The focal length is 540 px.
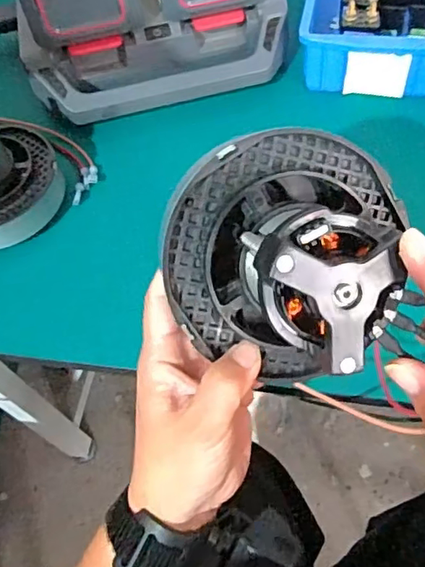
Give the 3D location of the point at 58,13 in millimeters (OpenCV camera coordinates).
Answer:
(-147, -257, 509)

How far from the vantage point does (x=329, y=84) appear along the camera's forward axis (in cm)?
57.5

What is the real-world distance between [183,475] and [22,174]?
341 millimetres

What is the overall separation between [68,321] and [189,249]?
444mm

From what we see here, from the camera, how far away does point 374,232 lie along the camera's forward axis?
0.217 m

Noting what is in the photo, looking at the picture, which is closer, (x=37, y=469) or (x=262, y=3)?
(x=262, y=3)

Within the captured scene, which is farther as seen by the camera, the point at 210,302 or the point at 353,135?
the point at 353,135

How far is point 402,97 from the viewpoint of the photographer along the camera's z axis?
570 millimetres

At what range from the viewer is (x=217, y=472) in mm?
277

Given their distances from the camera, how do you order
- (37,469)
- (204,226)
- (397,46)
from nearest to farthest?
(204,226)
(397,46)
(37,469)

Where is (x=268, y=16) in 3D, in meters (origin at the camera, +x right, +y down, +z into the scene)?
(0.059, -0.283, 0.559)

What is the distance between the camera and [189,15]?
1.817ft

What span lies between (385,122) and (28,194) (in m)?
0.369

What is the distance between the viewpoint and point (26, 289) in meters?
0.643

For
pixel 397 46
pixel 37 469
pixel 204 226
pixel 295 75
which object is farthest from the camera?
pixel 37 469

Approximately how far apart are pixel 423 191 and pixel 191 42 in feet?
0.952

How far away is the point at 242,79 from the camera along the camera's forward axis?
57.1cm

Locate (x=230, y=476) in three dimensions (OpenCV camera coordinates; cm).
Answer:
(1.0, 10.3, 30.0)

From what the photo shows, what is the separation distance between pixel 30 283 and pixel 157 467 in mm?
422

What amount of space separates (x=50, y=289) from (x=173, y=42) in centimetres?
31.9

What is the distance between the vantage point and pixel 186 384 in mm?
284

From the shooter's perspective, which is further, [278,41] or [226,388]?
[278,41]

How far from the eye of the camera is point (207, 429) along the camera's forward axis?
0.269m
